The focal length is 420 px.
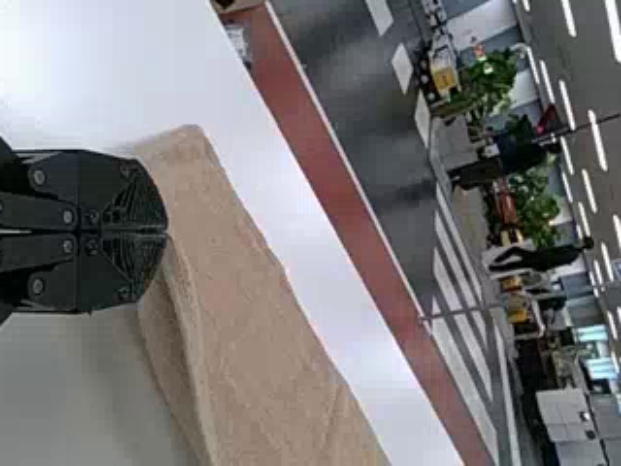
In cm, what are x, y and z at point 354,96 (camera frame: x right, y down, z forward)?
(41.4, -130.3, 399.5)

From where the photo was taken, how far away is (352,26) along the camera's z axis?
4.78m

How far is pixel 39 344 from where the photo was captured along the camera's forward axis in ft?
0.99

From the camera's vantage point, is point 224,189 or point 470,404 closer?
point 224,189

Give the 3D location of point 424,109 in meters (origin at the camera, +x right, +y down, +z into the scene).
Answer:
(2.116, -2.304, 7.844)

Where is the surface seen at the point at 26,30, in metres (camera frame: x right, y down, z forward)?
(-0.241, -0.172, 0.350)

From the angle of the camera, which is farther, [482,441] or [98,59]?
[482,441]

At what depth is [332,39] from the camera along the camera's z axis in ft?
12.89

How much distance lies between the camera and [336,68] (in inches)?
148.88

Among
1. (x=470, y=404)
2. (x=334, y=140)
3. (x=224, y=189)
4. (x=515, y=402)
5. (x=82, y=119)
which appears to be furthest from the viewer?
(x=515, y=402)

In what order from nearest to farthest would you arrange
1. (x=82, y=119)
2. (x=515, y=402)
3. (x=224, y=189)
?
(x=82, y=119) < (x=224, y=189) < (x=515, y=402)

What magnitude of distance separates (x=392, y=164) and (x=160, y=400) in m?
4.45

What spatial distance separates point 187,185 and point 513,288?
31.435ft

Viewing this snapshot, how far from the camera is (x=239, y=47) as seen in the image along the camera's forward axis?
202.7 centimetres

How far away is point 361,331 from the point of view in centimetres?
69.5

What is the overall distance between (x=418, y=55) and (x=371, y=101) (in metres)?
5.70

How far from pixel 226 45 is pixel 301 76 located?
2.55 meters

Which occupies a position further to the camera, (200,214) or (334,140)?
(334,140)

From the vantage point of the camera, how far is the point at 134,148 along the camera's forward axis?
16.12 inches

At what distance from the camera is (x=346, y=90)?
12.592 ft

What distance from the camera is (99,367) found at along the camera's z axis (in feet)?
1.10

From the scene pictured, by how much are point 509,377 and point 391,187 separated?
509.2 centimetres

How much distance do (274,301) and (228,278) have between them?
0.07 meters
